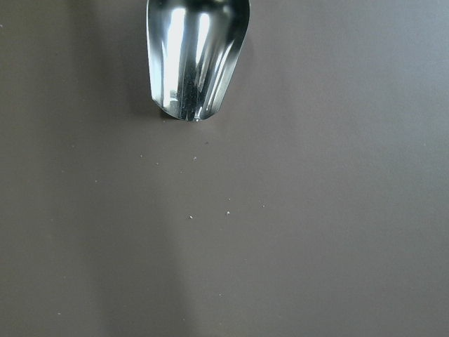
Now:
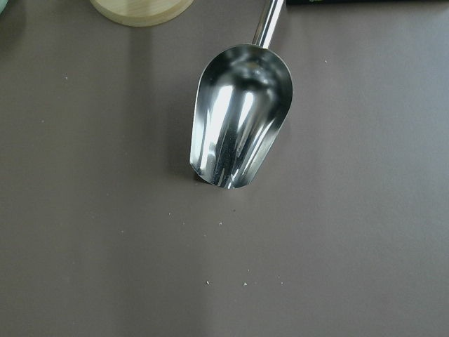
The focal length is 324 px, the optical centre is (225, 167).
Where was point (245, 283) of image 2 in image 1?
[228, 212]
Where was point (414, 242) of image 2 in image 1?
[386, 148]
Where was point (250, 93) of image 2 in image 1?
[205, 14]
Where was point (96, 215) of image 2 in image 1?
[66, 169]
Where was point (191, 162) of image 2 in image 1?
[154, 98]
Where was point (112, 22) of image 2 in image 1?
out of view
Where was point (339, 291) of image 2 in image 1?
[319, 204]
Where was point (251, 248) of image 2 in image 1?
[229, 177]
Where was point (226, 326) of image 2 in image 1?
[215, 254]
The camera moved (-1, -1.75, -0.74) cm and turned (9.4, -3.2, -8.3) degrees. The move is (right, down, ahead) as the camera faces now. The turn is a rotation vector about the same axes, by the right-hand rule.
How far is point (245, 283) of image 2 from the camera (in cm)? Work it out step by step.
Match in image 1: (228, 212)
Lens distortion: small
Corrected for the turn = (228, 212) rotated by (-9.4, 3.2, 8.3) degrees = (236, 269)
Parallax in y = 269 - 283 = -14 px
Pixels from centre = 269 - 167 = 102 px
Depth = (focal length × move down - pixels from centre × move ahead) / parallax = (324 × (-1.75) - 102 × (-0.74)) / (-14) = (-567 - (-75.48)) / (-14) = -491.52 / (-14) = 35.1 cm
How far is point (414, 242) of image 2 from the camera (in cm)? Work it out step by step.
Match in image 1: (386, 148)
Lens distortion: small
Corrected for the turn = (386, 148) rotated by (-9.4, 3.2, 8.3) degrees = (408, 227)
Parallax in y = 227 - 242 = -15 px
Pixels from centre = 227 - 167 = 60 px
Depth = (focal length × move down - pixels from centre × move ahead) / parallax = (324 × (-1.75) - 60 × (-0.74)) / (-15) = (-567 - (-44.4)) / (-15) = -522.6 / (-15) = 34.8 cm
